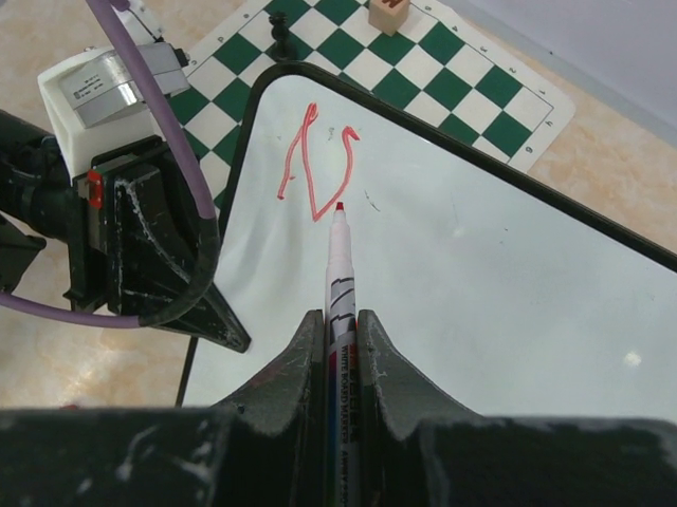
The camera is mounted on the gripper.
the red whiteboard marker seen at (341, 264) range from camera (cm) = 14.8
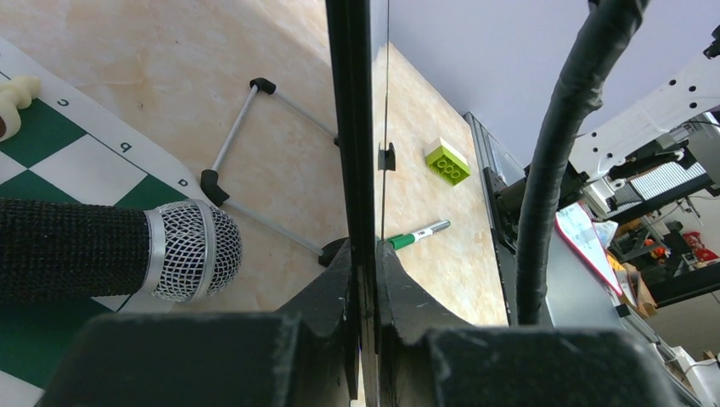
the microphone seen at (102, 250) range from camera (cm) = 14.3
